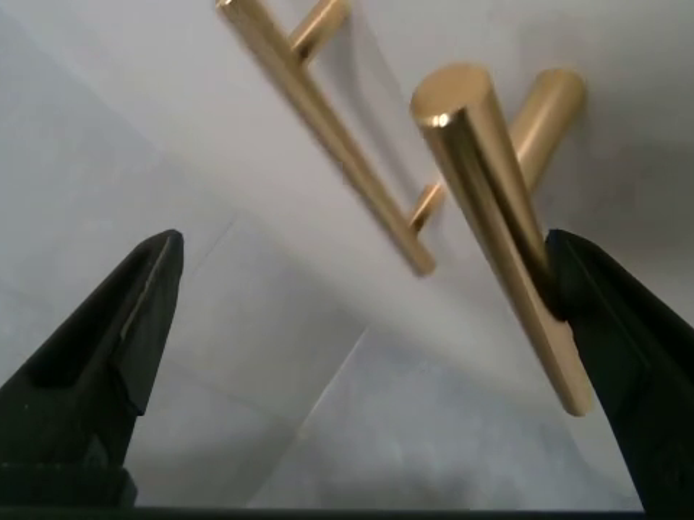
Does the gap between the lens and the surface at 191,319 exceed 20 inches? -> yep
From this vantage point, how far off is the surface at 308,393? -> approx. 32.8 inches
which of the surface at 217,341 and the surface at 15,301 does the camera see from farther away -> the surface at 217,341
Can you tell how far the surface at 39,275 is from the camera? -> approx. 19.4 inches
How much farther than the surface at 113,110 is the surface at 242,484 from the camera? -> approx. 12.6 inches
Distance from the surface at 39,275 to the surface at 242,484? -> approx. 20.0 inches
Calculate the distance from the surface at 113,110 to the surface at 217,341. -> approx. 13.2 inches
